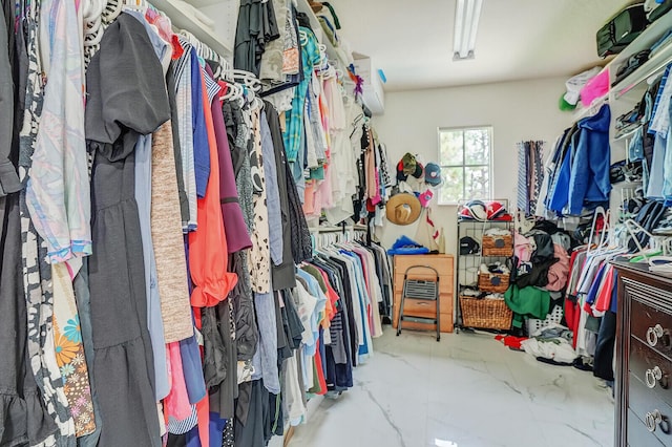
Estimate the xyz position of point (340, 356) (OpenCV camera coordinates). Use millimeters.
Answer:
(26, 729, 1944)

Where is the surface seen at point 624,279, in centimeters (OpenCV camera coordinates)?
(104, 20, 128)

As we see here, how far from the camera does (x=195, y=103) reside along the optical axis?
2.92 feet

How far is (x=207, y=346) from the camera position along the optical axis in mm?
906

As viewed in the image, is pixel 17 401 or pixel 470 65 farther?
pixel 470 65

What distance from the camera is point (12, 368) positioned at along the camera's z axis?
1.80 feet

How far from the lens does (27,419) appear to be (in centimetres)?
56

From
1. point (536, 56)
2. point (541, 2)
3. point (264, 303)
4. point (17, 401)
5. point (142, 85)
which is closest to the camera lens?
point (17, 401)

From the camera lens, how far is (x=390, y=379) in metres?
2.57

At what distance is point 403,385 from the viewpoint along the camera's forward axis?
8.13ft

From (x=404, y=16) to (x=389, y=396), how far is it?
2646 mm

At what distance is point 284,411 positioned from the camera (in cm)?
144

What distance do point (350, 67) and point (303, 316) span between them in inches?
83.5

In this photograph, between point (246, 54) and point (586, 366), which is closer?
point (246, 54)

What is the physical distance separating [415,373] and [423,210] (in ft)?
6.51

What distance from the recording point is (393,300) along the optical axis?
3.88 m

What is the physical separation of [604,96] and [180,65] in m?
3.24

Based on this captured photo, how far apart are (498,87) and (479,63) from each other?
0.68 metres

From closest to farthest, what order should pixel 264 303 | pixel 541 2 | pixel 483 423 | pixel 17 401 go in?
1. pixel 17 401
2. pixel 264 303
3. pixel 483 423
4. pixel 541 2

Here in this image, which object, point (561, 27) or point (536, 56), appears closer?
point (561, 27)

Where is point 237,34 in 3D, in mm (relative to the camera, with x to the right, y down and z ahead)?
(-382, -737, 1379)

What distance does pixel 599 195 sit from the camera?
2.59 meters

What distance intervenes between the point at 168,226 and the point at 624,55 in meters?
3.18
